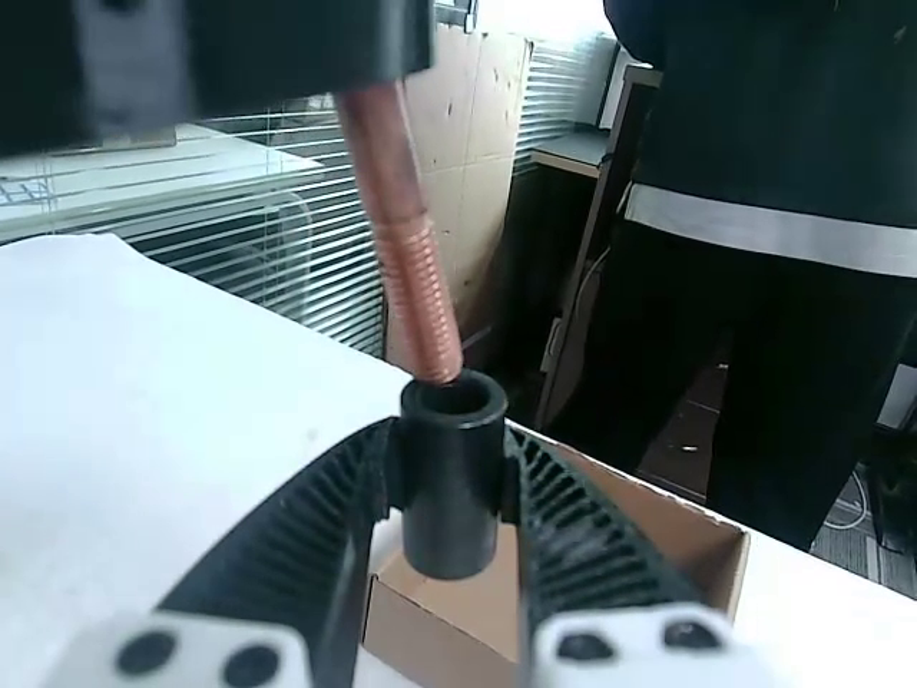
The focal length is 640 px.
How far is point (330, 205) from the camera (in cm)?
101.9
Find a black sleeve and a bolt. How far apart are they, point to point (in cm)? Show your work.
Black sleeve: at (454, 480), depth ~ 12.2 cm
Bolt: at (413, 258), depth ~ 10.0 cm
Gap across the image ~ 3.9 cm
Depth gap = 12.2 - 10.0 = 2.2 cm
Straight-line distance = sqrt(gap across the image**2 + depth gap**2) = sqrt(3.9**2 + 2.2**2) = 4.5 cm
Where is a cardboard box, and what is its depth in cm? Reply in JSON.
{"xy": [685, 531], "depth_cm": 37.5}
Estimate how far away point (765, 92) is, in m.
0.693
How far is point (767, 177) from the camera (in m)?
0.716
